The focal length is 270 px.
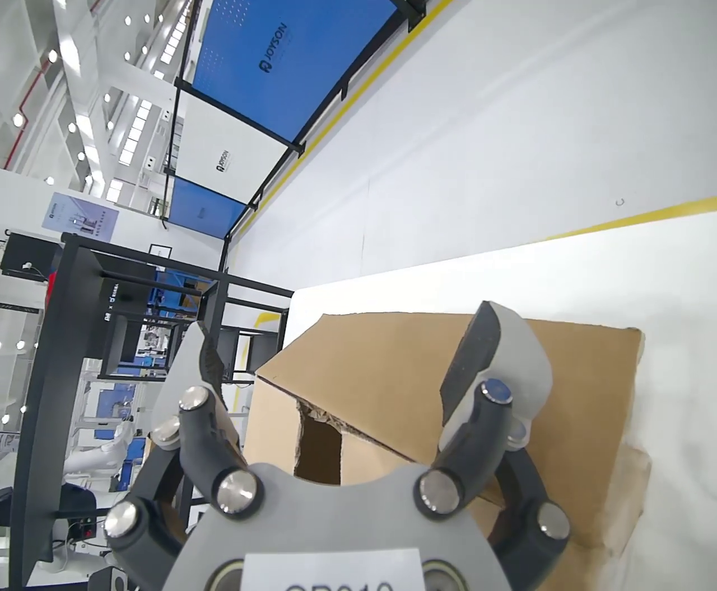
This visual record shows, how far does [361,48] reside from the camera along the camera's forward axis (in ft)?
5.830

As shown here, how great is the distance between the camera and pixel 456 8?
1327mm

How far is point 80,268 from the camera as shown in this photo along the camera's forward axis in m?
0.580

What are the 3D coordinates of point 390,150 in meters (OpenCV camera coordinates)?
(0.237, -0.820, 1.558)

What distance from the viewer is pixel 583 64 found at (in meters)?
0.794

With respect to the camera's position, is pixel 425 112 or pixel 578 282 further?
pixel 425 112

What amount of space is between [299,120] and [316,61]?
1.857ft

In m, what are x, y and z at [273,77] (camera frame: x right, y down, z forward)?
(-0.596, -1.654, 2.016)

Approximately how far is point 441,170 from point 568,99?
20.13 inches

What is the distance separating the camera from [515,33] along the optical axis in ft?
3.342

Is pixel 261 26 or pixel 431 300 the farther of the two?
pixel 261 26

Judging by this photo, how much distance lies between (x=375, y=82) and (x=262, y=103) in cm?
101.3

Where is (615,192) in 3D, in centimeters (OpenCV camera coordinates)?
(73.3, -27.0, 68.6)

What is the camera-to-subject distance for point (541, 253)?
23.7cm

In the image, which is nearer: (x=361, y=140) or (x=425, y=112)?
(x=425, y=112)

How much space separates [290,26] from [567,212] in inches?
79.79

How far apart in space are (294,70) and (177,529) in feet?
8.445

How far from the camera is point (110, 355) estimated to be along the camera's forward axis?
1148mm

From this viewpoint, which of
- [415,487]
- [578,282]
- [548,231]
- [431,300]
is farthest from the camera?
[548,231]

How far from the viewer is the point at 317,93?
2.127m

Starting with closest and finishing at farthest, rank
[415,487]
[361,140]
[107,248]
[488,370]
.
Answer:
[415,487] → [488,370] → [107,248] → [361,140]

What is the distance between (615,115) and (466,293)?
3.049 feet

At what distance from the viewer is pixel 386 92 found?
5.617 feet
